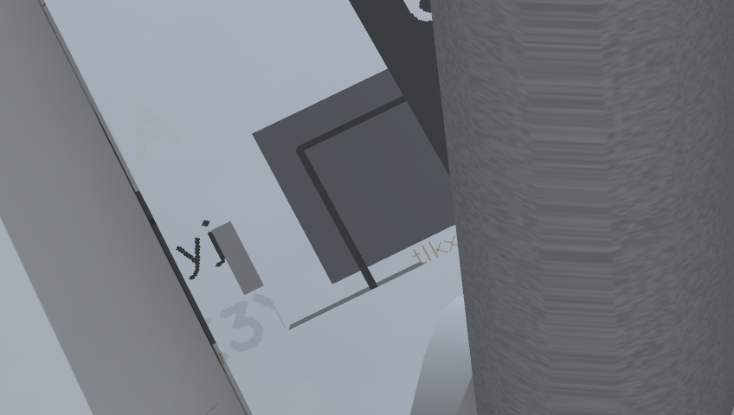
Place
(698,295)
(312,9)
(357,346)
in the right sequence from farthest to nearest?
(312,9), (357,346), (698,295)

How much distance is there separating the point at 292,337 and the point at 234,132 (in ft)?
0.20

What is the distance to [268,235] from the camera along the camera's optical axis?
727mm

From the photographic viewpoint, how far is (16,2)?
0.79 meters

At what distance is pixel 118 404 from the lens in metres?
0.73

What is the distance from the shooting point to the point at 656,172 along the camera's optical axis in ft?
1.32

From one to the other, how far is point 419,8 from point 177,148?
0.07 metres

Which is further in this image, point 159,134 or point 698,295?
point 159,134

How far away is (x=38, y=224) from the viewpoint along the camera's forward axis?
29.88 inches

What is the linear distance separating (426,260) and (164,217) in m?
0.07

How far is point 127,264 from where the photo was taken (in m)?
0.75

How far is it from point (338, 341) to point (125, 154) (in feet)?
0.26

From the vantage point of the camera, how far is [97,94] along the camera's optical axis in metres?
0.75

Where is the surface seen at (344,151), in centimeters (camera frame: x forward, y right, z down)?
(73.5, -0.6, -1.4)

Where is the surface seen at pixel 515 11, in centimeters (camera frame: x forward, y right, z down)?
(37.9, 1.9, -2.5)

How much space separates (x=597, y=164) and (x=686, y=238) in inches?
1.00

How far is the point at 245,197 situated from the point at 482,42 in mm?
348

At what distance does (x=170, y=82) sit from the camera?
75.3cm

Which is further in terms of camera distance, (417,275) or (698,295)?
(417,275)

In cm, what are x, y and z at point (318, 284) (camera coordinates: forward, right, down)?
(71.8, -1.2, 1.9)

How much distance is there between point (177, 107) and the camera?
74.9 centimetres

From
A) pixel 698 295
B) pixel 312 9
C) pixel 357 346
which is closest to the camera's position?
pixel 698 295
